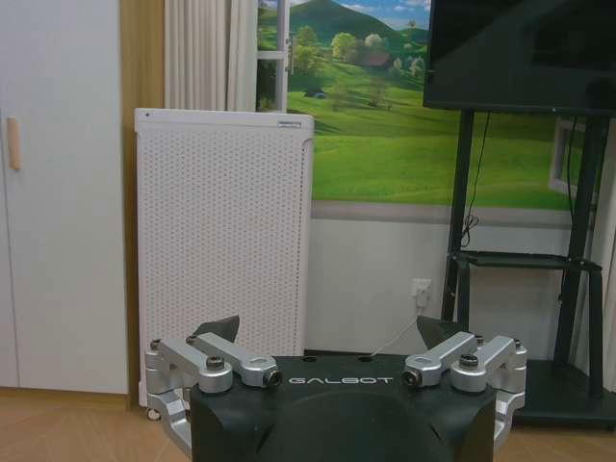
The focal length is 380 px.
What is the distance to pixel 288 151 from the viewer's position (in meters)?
1.175

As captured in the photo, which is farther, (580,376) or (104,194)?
(580,376)

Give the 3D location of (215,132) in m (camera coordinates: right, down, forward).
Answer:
(-0.293, -0.326, 1.173)

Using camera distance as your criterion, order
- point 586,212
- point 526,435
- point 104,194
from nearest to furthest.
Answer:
point 104,194
point 526,435
point 586,212

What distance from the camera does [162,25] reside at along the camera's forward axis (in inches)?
57.88

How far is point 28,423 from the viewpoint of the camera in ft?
4.198

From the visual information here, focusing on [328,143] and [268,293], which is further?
[328,143]

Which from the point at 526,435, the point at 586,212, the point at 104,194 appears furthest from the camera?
the point at 586,212

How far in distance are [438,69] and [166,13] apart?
1.075 meters

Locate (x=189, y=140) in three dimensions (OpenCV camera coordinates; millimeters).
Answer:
(-376, -304, 1179)

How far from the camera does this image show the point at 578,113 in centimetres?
139.0

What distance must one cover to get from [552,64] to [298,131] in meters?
0.983

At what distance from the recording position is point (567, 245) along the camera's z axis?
170.0 centimetres

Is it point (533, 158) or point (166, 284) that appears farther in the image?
point (533, 158)

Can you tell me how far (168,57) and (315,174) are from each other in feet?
2.464

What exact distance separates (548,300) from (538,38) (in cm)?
111.6

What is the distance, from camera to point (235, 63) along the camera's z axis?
1.503 meters

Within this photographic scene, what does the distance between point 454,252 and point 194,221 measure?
1041mm

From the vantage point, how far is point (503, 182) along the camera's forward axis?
1.669 m

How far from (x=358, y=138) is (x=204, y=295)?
0.941 m

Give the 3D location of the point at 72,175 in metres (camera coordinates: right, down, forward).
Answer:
(-0.779, -0.204, 1.236)

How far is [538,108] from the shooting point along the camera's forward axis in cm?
138.6

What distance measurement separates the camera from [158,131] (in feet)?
3.861
